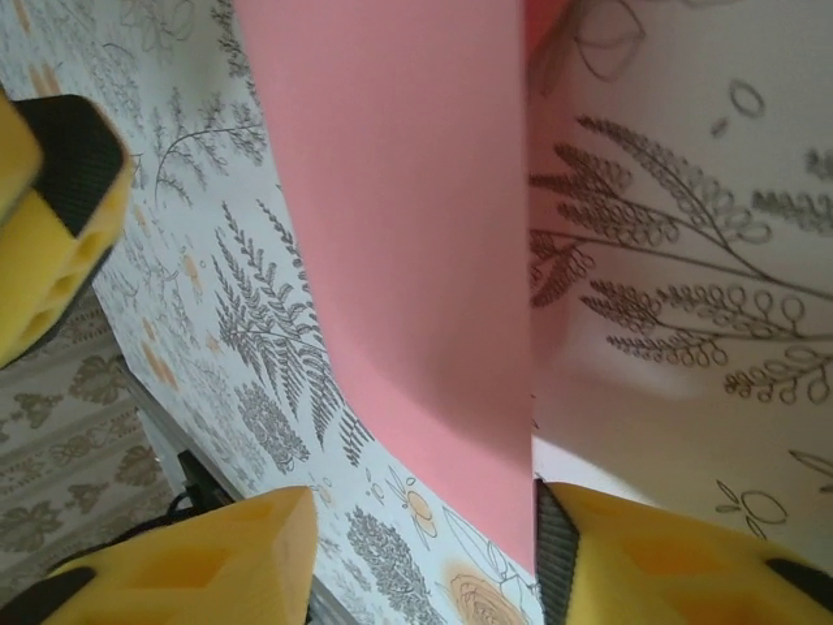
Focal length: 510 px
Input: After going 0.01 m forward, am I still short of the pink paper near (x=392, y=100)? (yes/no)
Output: yes
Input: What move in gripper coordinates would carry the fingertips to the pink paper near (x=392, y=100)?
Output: left: 0.006 m, up: 0.068 m, forward: 0.029 m
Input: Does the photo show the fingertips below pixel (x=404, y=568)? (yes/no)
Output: no
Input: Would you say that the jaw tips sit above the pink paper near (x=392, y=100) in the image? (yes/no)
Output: no
